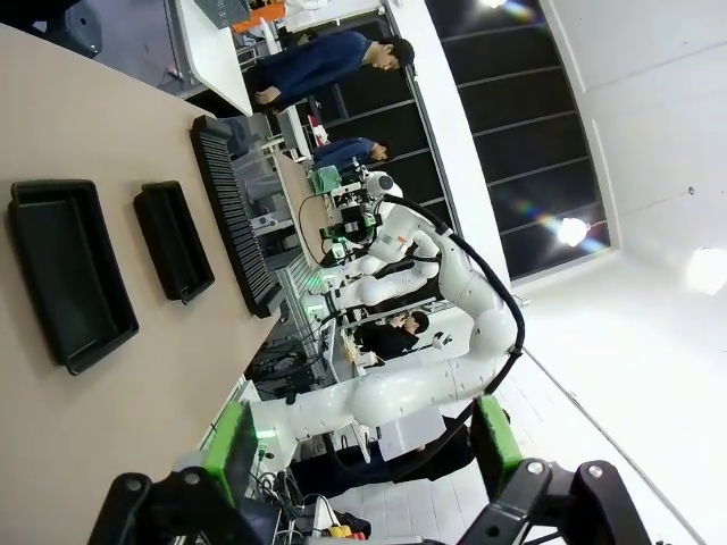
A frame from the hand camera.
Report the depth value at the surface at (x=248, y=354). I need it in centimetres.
Close to 82.2 centimetres.
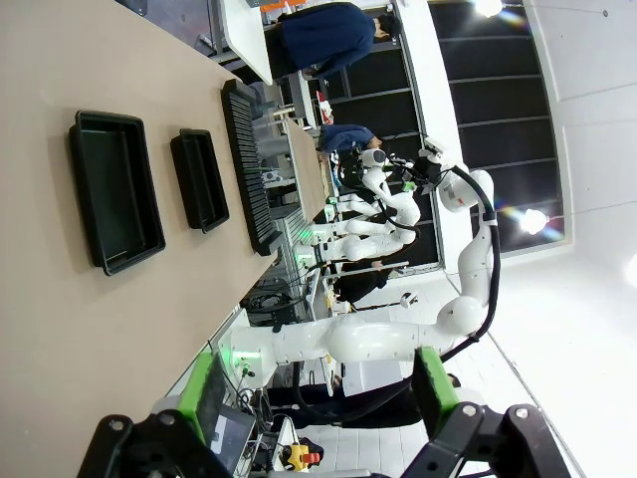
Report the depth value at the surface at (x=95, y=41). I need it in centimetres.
Close to 36.8 centimetres.
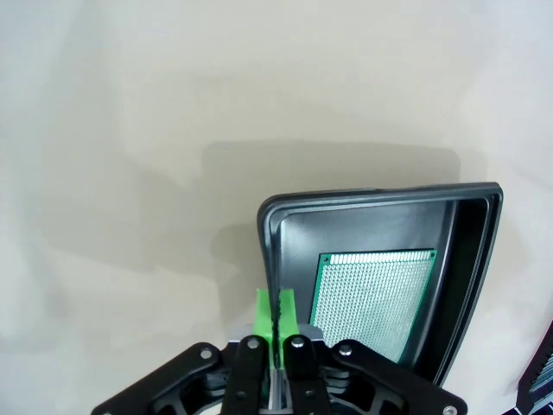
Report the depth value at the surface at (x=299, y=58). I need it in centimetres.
Close to 13.9 centimetres.
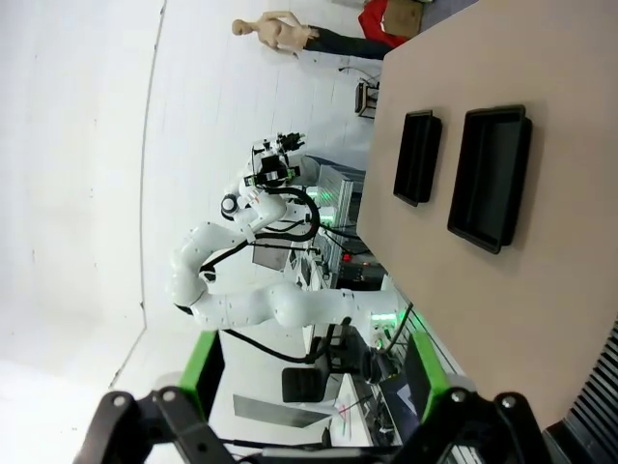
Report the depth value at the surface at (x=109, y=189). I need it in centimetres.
Close to 349.8 centimetres.
